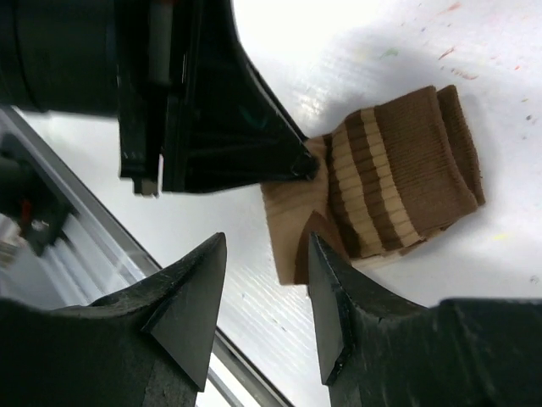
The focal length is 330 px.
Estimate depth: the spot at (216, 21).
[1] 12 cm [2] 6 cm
1

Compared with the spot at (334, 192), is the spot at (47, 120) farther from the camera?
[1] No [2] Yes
2

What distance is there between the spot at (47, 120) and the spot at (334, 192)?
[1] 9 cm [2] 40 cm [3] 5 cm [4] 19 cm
2

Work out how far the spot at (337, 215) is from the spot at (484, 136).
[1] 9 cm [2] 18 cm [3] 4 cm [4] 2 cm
1

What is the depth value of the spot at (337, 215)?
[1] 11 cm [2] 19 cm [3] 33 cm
2

